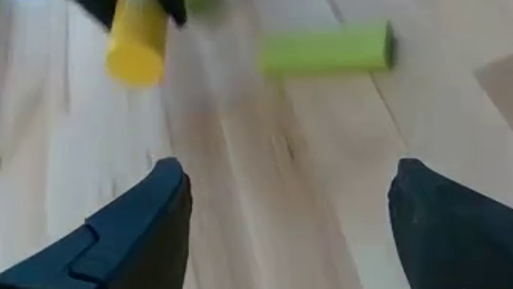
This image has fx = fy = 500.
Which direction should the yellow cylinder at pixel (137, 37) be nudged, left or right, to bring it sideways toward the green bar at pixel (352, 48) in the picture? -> right
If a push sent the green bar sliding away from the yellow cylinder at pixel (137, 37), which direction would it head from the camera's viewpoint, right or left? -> right
